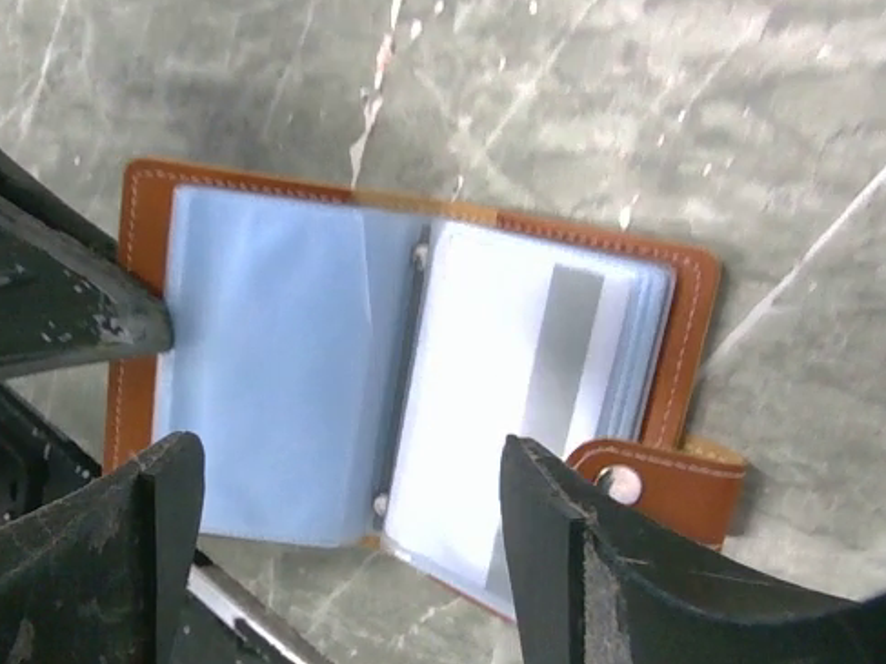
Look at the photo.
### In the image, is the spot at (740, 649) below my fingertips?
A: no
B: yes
B: yes

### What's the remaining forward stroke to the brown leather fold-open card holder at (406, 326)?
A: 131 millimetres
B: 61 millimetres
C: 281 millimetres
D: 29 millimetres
B: 61 millimetres

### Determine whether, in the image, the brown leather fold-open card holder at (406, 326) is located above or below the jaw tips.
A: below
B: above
B: above

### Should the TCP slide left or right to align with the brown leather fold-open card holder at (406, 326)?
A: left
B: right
B: right

